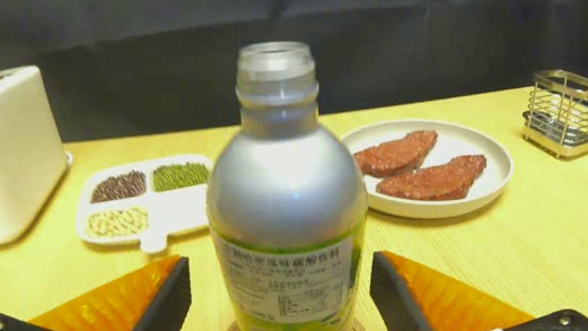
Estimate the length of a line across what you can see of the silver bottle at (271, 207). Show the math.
Actual span: about 5.2 cm
Opposite edges: (208, 207), (366, 207)
Span in the image = 366 - 208 = 158 px
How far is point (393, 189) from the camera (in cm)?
31.7
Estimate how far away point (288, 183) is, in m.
0.109
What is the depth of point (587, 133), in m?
0.384
